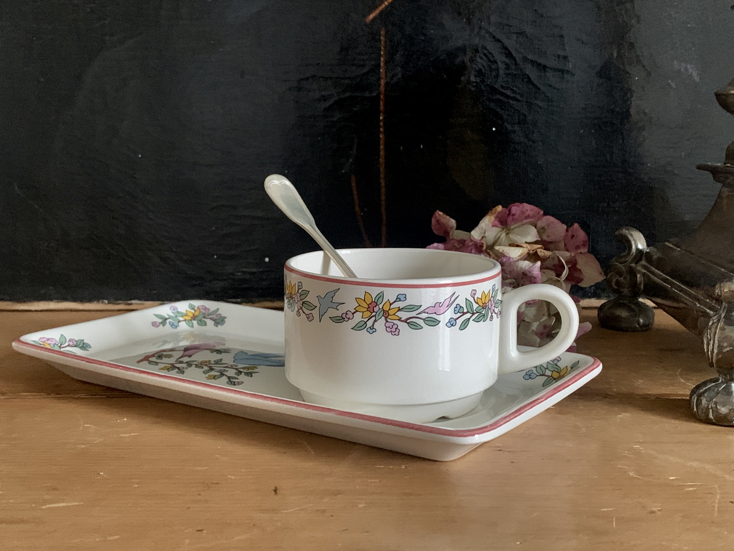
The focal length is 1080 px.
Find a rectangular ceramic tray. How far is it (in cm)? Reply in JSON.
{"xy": [259, 384], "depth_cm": 44.0}
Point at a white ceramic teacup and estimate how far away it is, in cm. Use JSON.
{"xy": [408, 330], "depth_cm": 37.7}
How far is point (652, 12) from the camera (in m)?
0.561
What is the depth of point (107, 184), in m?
0.581
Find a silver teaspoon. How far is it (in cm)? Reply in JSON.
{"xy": [302, 217], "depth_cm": 45.7}
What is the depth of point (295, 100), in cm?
57.3
